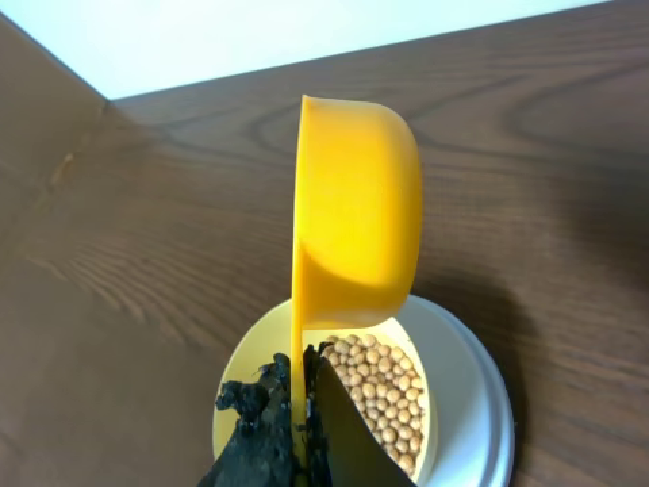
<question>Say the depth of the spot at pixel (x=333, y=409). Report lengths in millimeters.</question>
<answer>Around 70 mm.</answer>
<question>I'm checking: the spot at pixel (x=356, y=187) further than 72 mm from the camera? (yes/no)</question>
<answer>Yes.</answer>
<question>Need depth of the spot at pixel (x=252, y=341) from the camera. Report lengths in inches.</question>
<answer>It's roughly 9.8 in from the lens.</answer>
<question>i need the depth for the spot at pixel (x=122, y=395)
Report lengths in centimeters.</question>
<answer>Close to 40.9 cm.</answer>
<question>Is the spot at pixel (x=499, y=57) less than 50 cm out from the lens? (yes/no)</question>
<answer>Yes.</answer>
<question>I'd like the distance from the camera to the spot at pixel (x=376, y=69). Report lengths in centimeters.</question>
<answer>Roughly 44.5 cm.</answer>
